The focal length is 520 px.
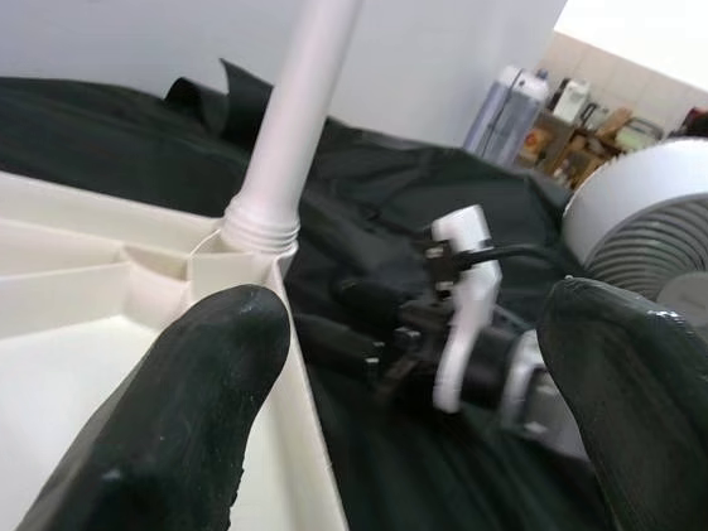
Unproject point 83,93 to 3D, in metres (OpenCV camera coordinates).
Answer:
(-0.261, -0.166, 0.506)

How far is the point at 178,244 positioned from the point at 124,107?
0.301m

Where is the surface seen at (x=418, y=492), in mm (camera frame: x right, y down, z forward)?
(33, 116, 260)

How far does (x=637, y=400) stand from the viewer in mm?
68

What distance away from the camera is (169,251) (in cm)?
28.8

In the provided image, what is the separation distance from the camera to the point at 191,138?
0.519 meters

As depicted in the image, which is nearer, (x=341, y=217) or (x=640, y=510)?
(x=640, y=510)

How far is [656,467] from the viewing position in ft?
0.209

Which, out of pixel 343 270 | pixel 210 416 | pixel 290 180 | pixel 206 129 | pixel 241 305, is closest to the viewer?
pixel 210 416

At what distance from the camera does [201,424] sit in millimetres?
62

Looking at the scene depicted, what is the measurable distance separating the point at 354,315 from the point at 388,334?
32mm

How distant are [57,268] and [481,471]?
254 millimetres

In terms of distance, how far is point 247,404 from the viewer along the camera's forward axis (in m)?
0.081

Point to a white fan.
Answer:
[677, 247]

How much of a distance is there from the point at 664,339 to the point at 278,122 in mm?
276

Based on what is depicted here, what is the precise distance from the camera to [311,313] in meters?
0.361

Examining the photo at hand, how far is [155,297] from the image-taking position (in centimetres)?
27.3

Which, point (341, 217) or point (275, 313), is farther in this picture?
point (341, 217)
